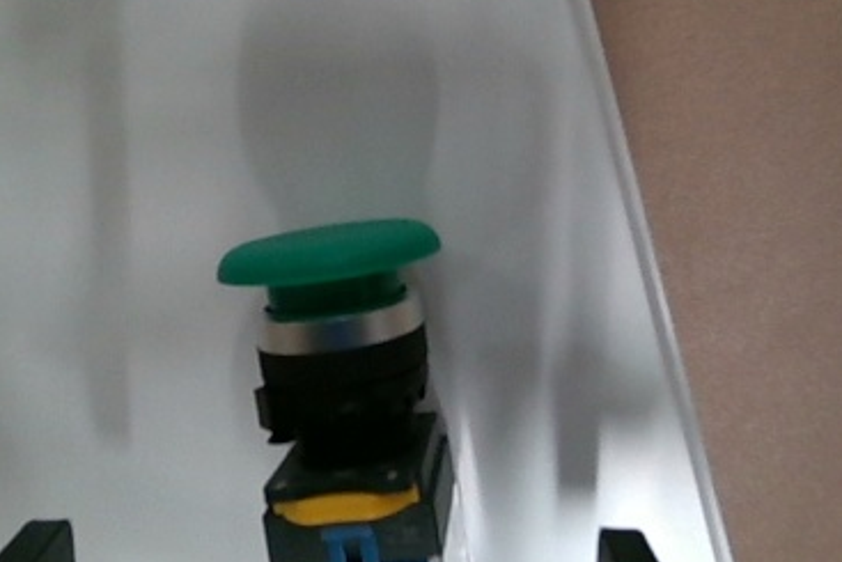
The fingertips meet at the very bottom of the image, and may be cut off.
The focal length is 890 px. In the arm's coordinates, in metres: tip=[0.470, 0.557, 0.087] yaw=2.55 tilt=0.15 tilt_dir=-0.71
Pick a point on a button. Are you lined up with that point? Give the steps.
Button: at (347, 450)
Spot straight below the gripper: (344, 549)
Offset right in the image ~ 0.004 m
Offset up in the image ~ 0.023 m
Image right, in the arm's axes = (cos(yaw), sin(yaw)) = (cos(2.55), sin(2.55)) = (-0.830, 0.558)
Image up, in the arm's axes = (-sin(yaw), cos(yaw)) = (-0.558, -0.830)
Move = offset right * image right + offset up * image up = 0.004 * (-0.830, 0.558) + 0.023 * (-0.558, -0.830) = (-0.016, -0.017) m
Goal = tip + move = (0.470, 0.557) + (-0.016, -0.017) = (0.454, 0.540) m
Length of the move = sqrt((-0.016)**2 + (-0.017)**2) = 0.023 m
Lined up (within 0.02 m)? 0.023 >= 0.02, so no
